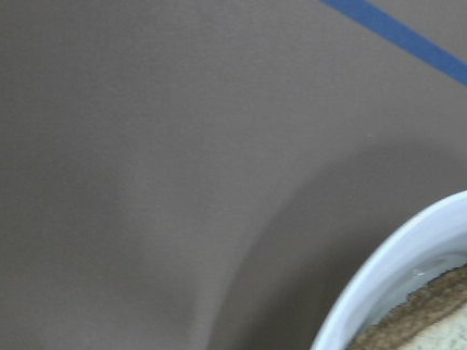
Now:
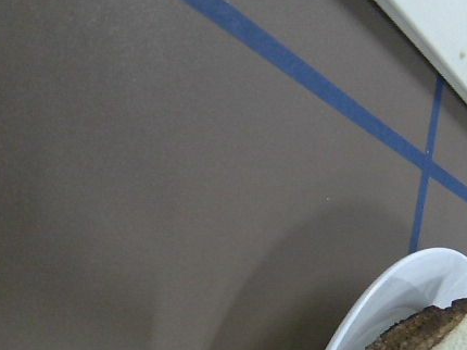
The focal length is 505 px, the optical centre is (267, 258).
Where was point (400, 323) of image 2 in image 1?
[452, 270]
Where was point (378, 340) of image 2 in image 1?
[424, 287]
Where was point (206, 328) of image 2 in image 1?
[224, 264]
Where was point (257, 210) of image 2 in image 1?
[281, 145]
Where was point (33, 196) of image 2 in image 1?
[36, 129]
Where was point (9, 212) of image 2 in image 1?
[13, 144]
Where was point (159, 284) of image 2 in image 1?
[170, 218]
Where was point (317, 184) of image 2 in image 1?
[355, 118]
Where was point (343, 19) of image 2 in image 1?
out of view
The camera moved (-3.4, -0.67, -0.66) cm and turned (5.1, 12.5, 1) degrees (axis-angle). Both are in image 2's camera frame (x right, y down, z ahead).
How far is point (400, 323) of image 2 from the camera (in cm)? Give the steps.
Match in image 1: (452, 270)
Lens distortion: small
Corrected for the turn = (452, 270) rotated by (-5.1, -12.5, -1) degrees = (336, 311)
Parallax in x = 336 - 400 = -64 px
Pixels from centre = 336 - 267 = 69 px
Depth = (focal length * move right - pixels from centre * move ahead) / parallax = (505 * (-3.4) - 69 * (-0.66)) / (-64) = (-1717 - (-45.54)) / (-64) = -1671.46 / (-64) = 26.1 cm
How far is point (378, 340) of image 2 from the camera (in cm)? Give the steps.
Match in image 1: (424, 287)
Lens distortion: small
Corrected for the turn = (424, 287) rotated by (-5.1, -12.5, -1) degrees = (311, 329)
Parallax in x = 311 - 378 = -67 px
Pixels from centre = 311 - 267 = 44 px
Depth = (focal length * move right - pixels from centre * move ahead) / parallax = (505 * (-3.4) - 44 * (-0.66)) / (-67) = (-1717 - (-29.04)) / (-67) = -1687.96 / (-67) = 25.2 cm
